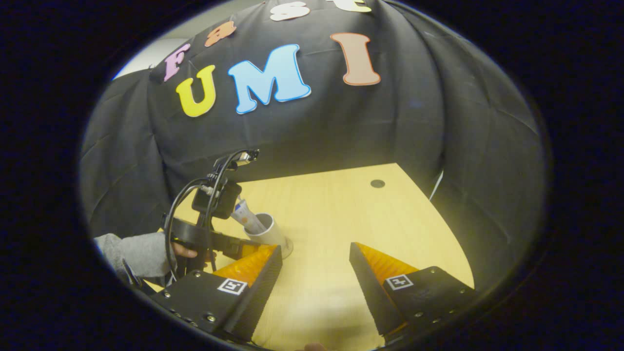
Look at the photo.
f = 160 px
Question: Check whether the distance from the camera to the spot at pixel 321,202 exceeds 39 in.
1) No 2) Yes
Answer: 1) No

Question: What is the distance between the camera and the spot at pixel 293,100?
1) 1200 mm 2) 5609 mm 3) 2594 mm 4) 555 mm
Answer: 4) 555 mm

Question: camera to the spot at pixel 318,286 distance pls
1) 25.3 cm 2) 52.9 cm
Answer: 1) 25.3 cm

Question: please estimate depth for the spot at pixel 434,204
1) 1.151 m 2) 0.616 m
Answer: 2) 0.616 m

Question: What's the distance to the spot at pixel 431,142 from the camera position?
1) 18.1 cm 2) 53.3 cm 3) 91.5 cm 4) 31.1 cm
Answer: 2) 53.3 cm

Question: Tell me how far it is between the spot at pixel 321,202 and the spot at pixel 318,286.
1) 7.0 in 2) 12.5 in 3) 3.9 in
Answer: 2) 12.5 in

